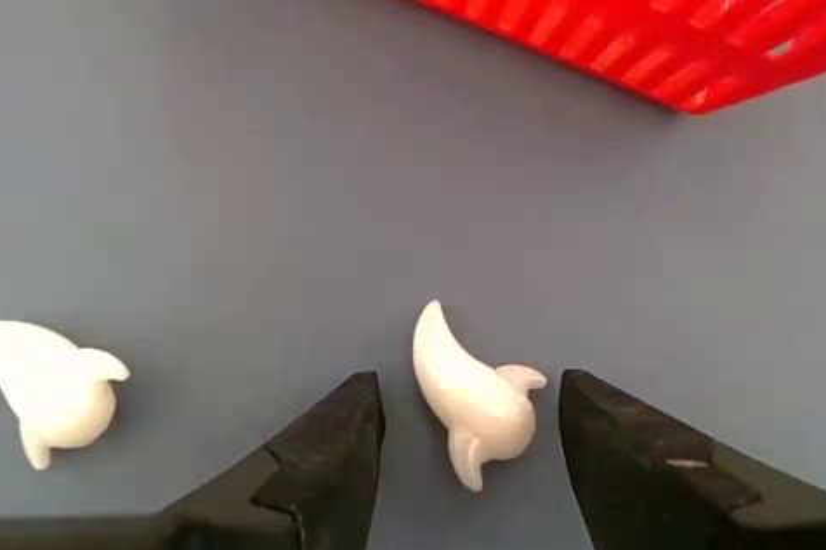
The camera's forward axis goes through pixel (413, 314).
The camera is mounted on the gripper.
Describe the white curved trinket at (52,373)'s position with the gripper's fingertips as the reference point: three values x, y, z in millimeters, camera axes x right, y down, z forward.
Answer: [-69, -9, -17]
